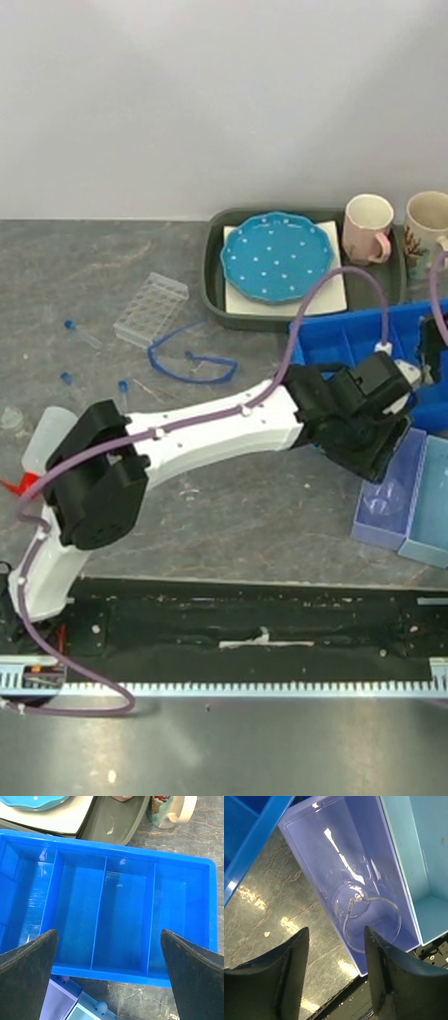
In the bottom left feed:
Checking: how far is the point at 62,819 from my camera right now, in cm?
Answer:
33.8 cm.
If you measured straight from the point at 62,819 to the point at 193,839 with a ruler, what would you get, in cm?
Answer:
27.5 cm.
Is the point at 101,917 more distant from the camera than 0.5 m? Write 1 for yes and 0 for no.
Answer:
0
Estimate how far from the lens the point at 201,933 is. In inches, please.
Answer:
11.1 in.
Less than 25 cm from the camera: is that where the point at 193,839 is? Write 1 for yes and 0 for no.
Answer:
0
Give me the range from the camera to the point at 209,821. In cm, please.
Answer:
40.5 cm.
